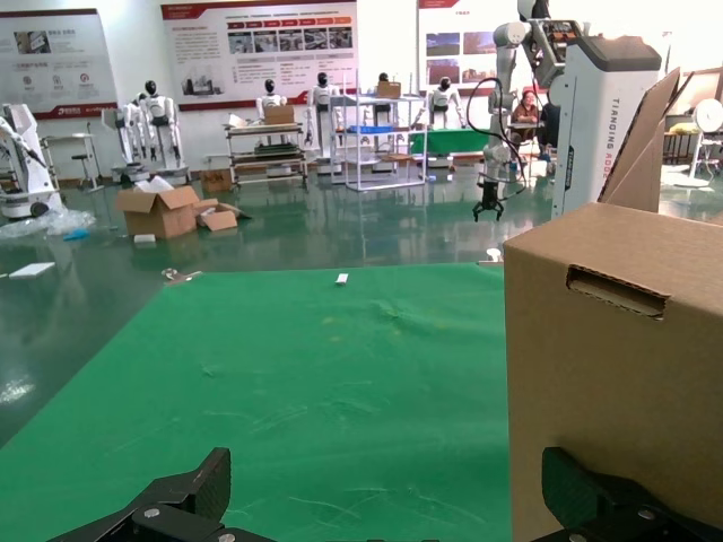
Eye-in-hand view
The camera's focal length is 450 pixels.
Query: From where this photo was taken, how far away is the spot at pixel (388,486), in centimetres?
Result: Approximately 42.4 cm
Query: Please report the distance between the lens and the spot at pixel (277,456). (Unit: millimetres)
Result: Approximately 470 mm
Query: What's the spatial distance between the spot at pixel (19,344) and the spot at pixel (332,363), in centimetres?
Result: Approximately 246.7 cm
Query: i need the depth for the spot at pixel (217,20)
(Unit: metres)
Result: Approximately 5.606 m
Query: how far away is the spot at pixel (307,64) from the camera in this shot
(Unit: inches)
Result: Approximately 229.3 in
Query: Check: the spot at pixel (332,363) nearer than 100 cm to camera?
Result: Yep
